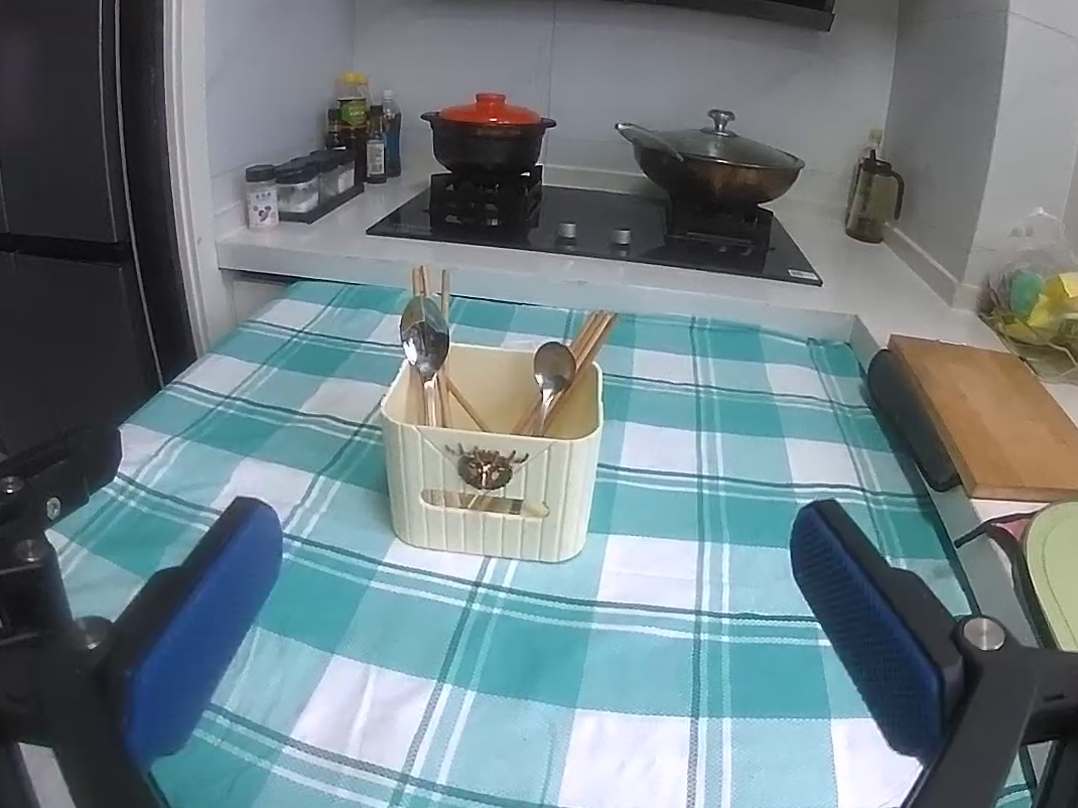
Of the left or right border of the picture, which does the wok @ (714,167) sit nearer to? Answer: right
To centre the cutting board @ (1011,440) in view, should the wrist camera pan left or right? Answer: right
